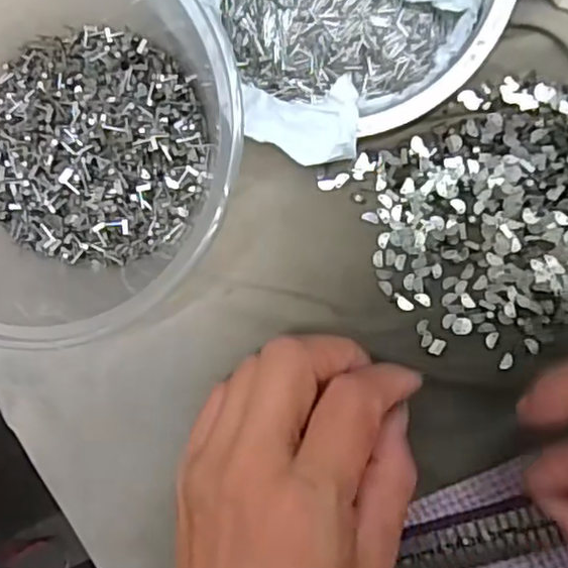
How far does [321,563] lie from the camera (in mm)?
201

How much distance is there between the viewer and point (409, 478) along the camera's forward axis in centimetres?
24.5

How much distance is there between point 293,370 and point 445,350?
0.081 m

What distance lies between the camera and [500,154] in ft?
0.867

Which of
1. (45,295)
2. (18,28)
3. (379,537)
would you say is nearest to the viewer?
(379,537)

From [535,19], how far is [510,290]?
98mm

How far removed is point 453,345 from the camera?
0.902ft

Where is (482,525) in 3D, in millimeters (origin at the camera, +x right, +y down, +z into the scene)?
(74, 93, 276)

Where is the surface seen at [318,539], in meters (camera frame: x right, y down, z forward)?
(0.009, 0.074, 0.200)

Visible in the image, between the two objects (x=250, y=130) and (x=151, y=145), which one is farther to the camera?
(x=151, y=145)

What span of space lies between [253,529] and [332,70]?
17.5cm

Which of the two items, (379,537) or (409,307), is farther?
(409,307)

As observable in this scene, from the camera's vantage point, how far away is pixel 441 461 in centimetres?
28.3

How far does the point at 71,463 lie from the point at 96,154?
0.457ft

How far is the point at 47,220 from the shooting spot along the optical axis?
268 millimetres

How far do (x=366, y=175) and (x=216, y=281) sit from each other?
0.243ft

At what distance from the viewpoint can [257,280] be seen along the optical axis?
274 mm

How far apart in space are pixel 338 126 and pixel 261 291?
72mm

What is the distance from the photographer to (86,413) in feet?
0.936

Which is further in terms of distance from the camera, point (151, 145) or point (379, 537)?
point (151, 145)

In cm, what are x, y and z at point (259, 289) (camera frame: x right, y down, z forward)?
(-1.1, 0.2, 27.4)

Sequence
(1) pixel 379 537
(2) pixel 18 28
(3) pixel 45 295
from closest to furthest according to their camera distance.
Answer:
(1) pixel 379 537 → (2) pixel 18 28 → (3) pixel 45 295

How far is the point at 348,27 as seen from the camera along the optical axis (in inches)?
10.55
